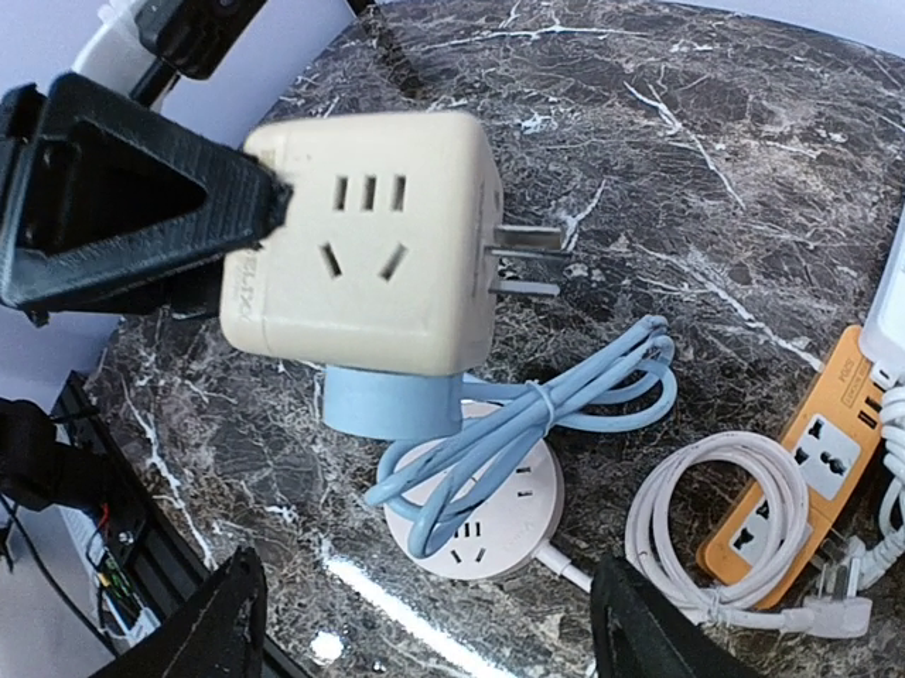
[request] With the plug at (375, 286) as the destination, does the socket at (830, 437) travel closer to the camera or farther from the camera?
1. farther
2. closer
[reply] 2. closer
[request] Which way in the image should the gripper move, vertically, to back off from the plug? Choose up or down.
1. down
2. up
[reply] 1. down
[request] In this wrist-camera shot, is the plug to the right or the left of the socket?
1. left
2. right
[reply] 1. left
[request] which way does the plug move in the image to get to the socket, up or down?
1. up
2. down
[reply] 2. down
